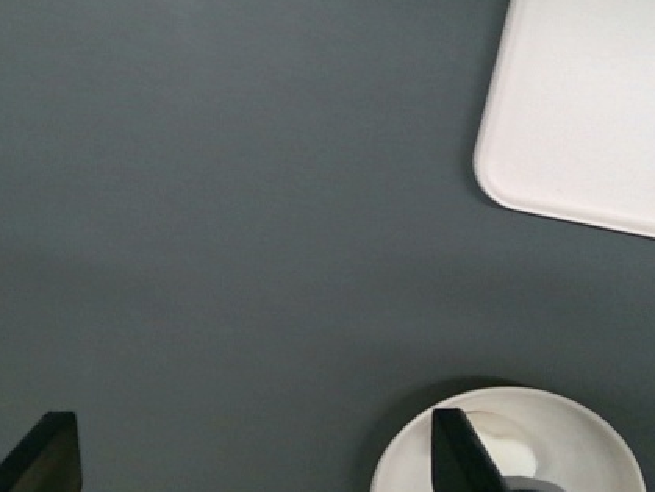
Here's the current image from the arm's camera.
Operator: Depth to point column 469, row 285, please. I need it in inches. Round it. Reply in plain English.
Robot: The depth of point column 469, row 285 is 17 in.
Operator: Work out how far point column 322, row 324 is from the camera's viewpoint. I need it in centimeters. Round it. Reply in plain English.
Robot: The range from the camera to point column 322, row 324 is 46 cm.
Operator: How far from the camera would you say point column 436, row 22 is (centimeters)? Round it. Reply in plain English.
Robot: Point column 436, row 22 lies at roughly 40 cm from the camera.
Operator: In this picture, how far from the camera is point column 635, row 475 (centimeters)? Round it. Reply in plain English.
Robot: The depth of point column 635, row 475 is 45 cm.
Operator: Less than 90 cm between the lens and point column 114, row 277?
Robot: Yep.
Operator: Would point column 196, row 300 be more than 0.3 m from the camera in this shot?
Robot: Yep.
